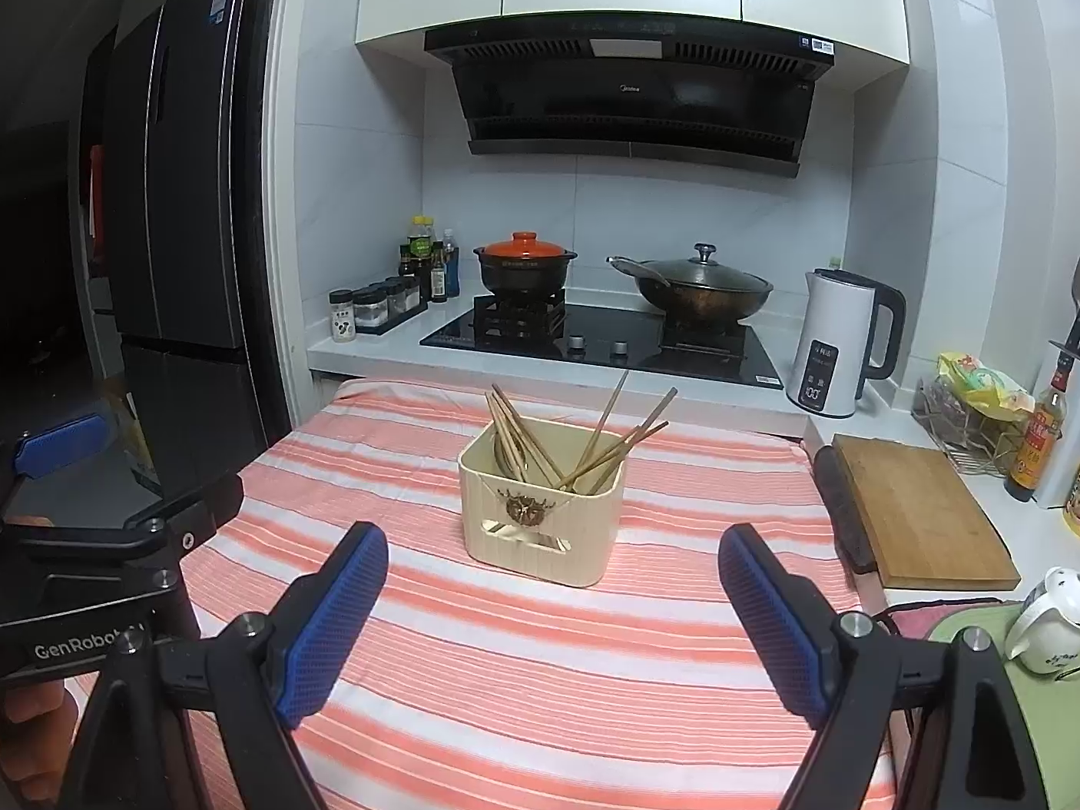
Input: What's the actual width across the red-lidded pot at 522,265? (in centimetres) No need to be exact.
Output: 20 cm
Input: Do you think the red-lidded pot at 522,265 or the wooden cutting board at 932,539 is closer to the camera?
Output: the wooden cutting board
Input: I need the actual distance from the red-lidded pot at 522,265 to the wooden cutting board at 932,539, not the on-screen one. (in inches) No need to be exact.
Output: 36 in
